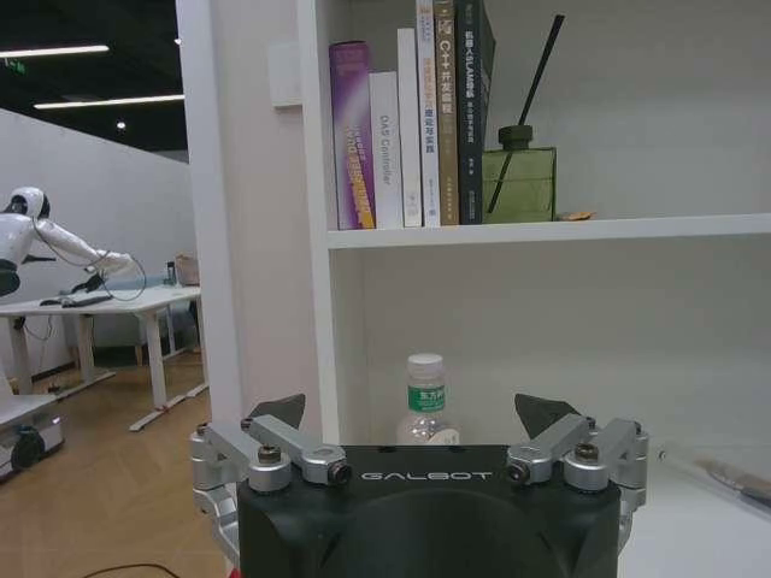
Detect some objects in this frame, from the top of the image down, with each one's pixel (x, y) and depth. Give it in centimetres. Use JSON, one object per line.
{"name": "white book", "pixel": [425, 34], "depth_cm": 49.3}
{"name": "black book", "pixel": [475, 39], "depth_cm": 49.0}
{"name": "purple book", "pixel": [349, 63], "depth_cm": 51.0}
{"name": "white book", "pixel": [383, 86], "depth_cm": 50.9}
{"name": "white book", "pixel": [408, 111], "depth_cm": 50.6}
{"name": "brown book", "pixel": [447, 176], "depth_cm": 51.1}
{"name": "green glass diffuser bottle", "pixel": [519, 181], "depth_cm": 56.4}
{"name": "white desk", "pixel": [154, 300], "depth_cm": 306.5}
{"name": "clear plastic bottle", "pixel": [425, 423], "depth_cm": 51.3}

